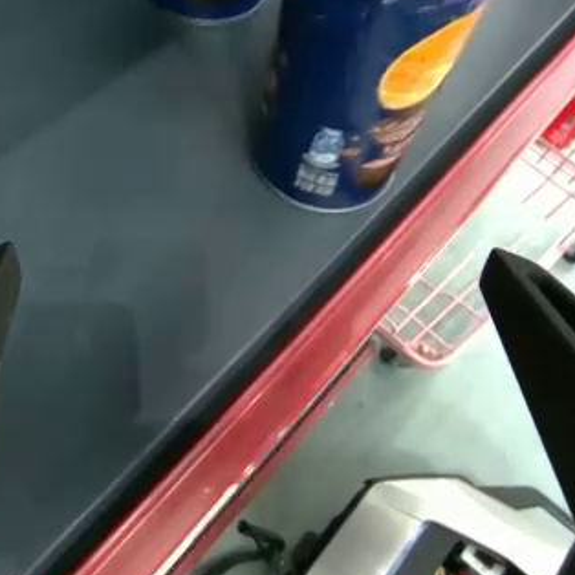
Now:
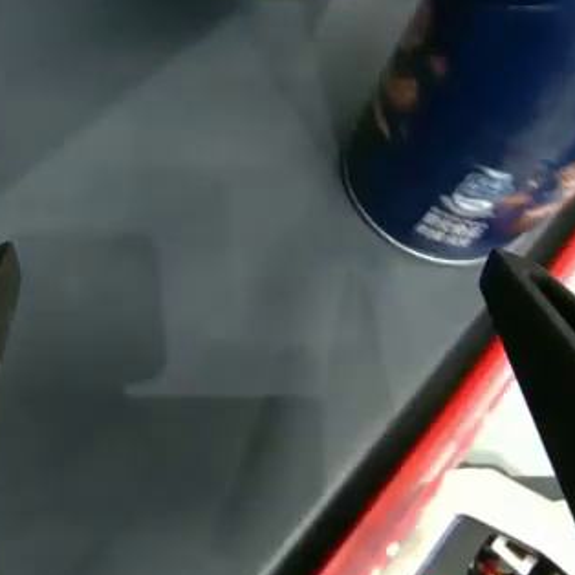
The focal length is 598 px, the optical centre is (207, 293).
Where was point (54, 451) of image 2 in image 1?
[27, 331]
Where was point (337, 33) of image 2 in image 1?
[252, 54]
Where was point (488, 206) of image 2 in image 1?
[333, 158]
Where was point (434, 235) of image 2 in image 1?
[308, 186]
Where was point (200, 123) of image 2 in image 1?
[145, 115]
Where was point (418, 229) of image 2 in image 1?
[296, 183]
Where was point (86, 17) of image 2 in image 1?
[65, 41]
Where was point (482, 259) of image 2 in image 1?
[349, 209]
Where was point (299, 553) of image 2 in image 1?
[200, 402]
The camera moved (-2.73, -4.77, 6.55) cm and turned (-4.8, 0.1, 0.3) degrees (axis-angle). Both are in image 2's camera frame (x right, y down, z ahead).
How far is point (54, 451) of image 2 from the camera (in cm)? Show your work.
In image 1: (27, 331)
Lens distortion: small
With the camera's turn undone = (27, 331) rotated by (4.8, -0.1, -0.3) degrees = (26, 282)
Shift in y = 282 - 451 = -169 px
Pixels from centre = 282 - 293 = -11 px
Depth = (focal length * move down - pixels from centre * move ahead) / shift = (598 * (-4.77) - (-11) * 6.55) / (-169) = (-2852.46 - (-72.05)) / (-169) = -2780.41 / (-169) = 16.5 cm
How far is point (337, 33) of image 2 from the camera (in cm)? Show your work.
In image 1: (252, 54)
Lens distortion: small
With the camera's turn undone = (252, 54) rotated by (4.8, -0.1, -0.3) degrees = (251, -6)
Shift in x = 251 - 337 = -86 px
Pixels from centre = 251 - 207 = 44 px
Depth = (focal length * move right - pixels from centre * move ahead) / shift = (598 * (-2.73) - 44 * 6.55) / (-86) = (-1632.54 - 288.2) / (-86) = -1920.74 / (-86) = 22.3 cm
